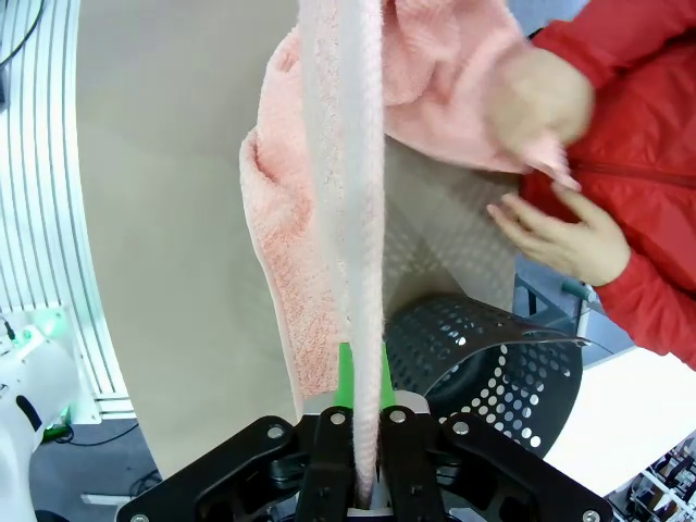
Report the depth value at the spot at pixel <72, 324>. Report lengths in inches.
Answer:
I'd say 22 inches.
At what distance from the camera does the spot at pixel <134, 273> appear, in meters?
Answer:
It's about 0.44 meters away.
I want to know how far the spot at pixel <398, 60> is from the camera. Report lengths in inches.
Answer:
I'd say 16 inches.
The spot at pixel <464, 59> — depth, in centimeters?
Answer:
Estimated at 41 centimeters.
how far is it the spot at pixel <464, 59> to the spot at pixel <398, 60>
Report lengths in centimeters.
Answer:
They're about 8 centimeters apart.
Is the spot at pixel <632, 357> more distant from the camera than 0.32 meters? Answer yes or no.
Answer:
Yes.
